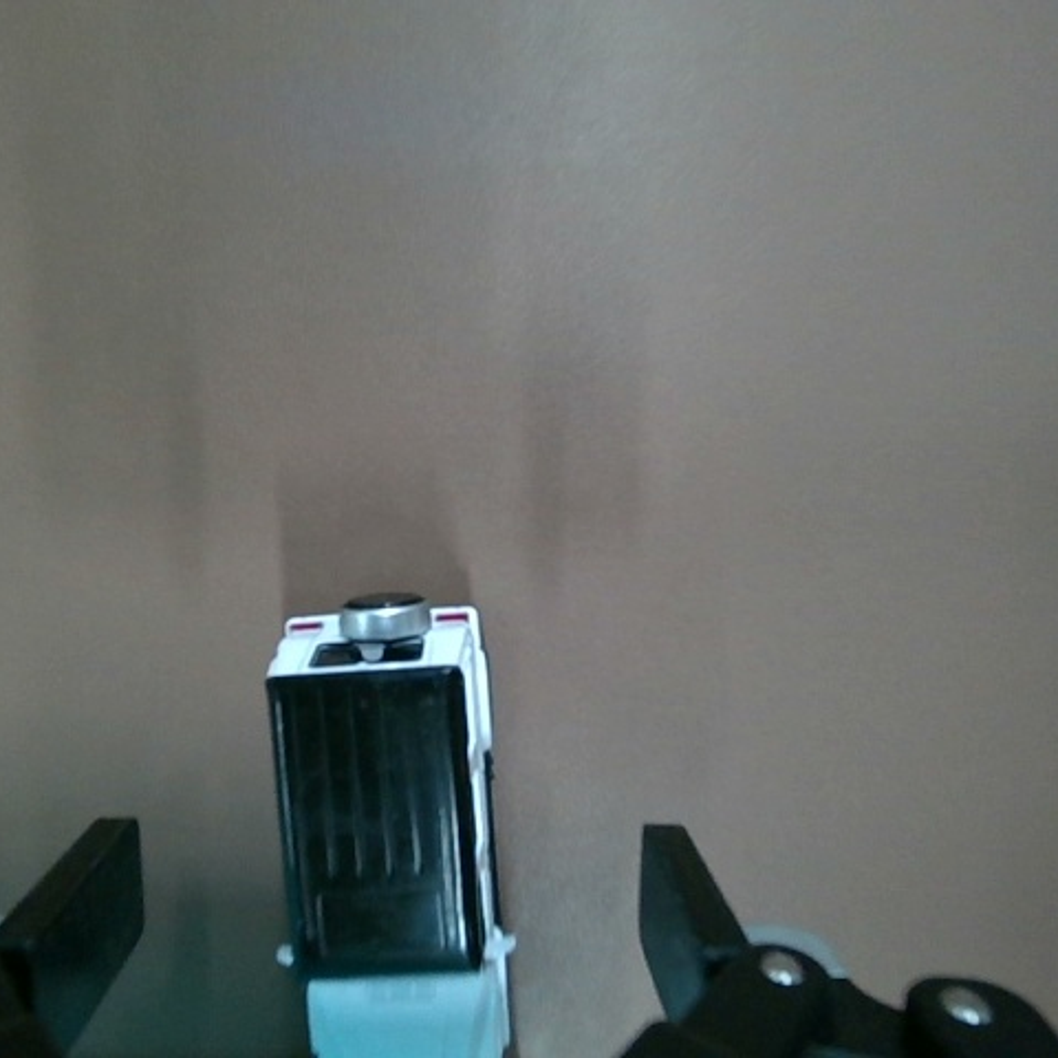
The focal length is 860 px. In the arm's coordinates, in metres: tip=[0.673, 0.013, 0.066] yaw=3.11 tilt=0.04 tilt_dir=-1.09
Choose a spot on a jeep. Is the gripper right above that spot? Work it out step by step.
Jeep: pixel (382, 825)
Going straight down, the gripper lands at: (403, 816)
Offset right in the image ≈ -0.005 m
Offset up in the image ≈ -0.002 m
Image right, in the arm's axes = (cos(yaw), sin(yaw)) = (cos(3.11), sin(3.11)) = (-1.000, 0.032)
Image up, in the arm's axes = (-sin(yaw), cos(yaw)) = (-0.032, -1.000)
Move = offset right · image right + offset up · image up = -0.005 · (-1.000, 0.032) + (-0.002) · (-0.032, -1.000) = (0.005, 0.002) m
Goal = tip + move = (0.673, 0.013) + (0.005, 0.002) = (0.678, 0.015) m
Distance to move = √(0.005² + 0.002²) = 0.005 m
Lined up (within 0.02 m)? 0.005 < 0.02, so yes
